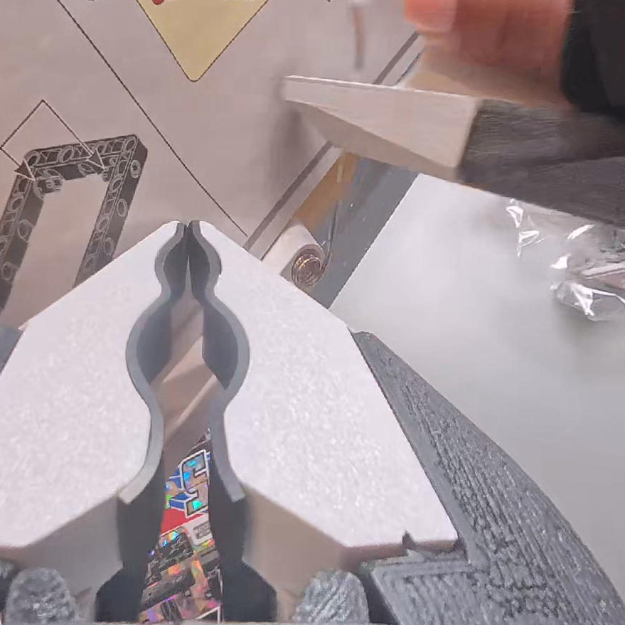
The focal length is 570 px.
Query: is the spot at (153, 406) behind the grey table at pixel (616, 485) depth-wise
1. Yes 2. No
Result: 2.
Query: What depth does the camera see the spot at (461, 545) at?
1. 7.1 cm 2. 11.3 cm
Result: 1.
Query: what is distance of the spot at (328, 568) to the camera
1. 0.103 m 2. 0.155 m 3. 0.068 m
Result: 3.
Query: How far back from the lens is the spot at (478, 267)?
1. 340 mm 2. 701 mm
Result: 1.
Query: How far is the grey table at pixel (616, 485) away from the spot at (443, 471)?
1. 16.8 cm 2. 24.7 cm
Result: 2.
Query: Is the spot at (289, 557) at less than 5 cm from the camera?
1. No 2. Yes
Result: 1.
